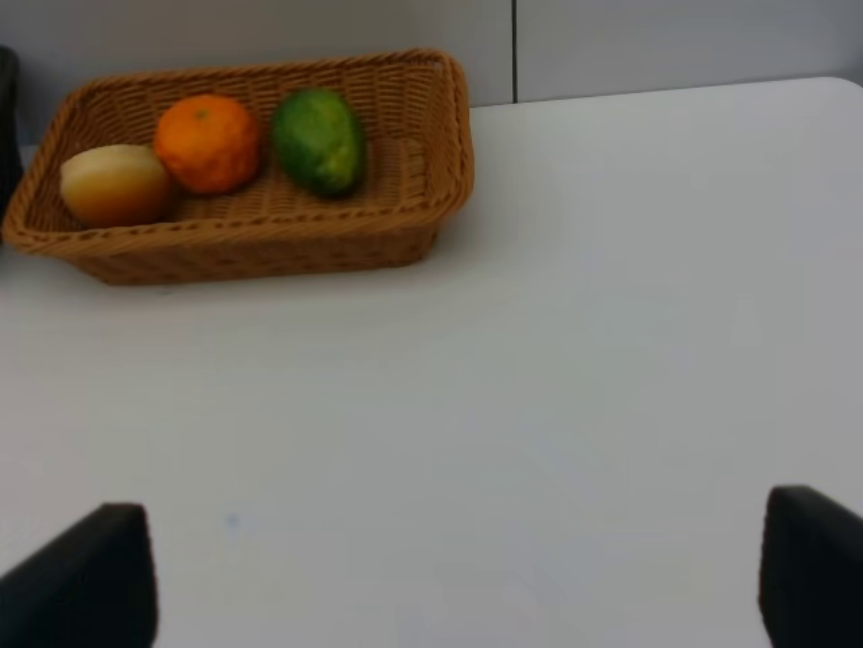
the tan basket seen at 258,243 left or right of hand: left
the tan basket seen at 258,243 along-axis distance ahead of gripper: 37.5 cm
